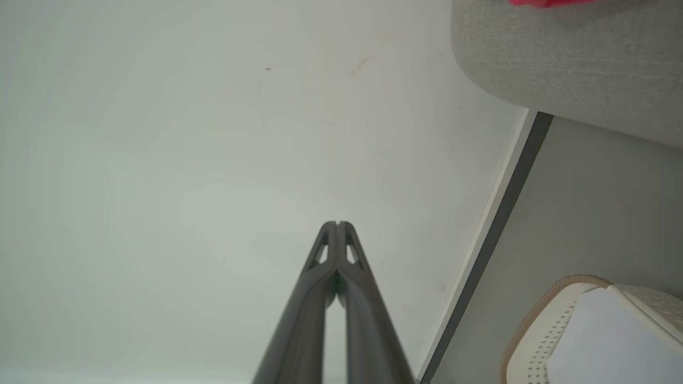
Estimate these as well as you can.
What's the range from the camera to the basket seen at (533, 342) in mm? 414 mm
Could you work out the distance between the seat seen at (576, 59) and the basket seen at (533, 342) in mm? 432 mm
What distance separates the spot at pixel (596, 248) from the spot at pixel (153, 314) in mm? 1072 mm
Can you tell me whether the spot at pixel (596, 248) or the seat seen at (576, 59) is closer to the camera? The seat seen at (576, 59)
